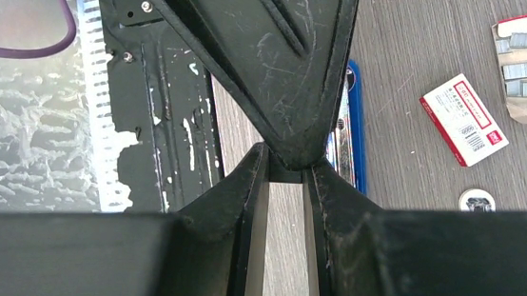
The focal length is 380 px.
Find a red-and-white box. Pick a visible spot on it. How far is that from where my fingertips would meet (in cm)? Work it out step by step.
Where the fingertips would meet: at (286, 152), depth: about 14.9 cm
Red-and-white box: at (454, 107), depth: about 30.7 cm
Ahead = object depth - fingertip depth = 30.7 - 14.9 = 15.8 cm
Right of the fingertips: about 13.6 cm
Down from the fingertips: about -1.8 cm
Distance = sqrt(ahead^2 + right^2 + down^2) = sqrt(15.8^2 + 13.6^2 + (-1.8)^2) = 20.9 cm
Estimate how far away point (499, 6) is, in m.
0.321
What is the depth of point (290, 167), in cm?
11.6
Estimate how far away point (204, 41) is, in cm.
10.0
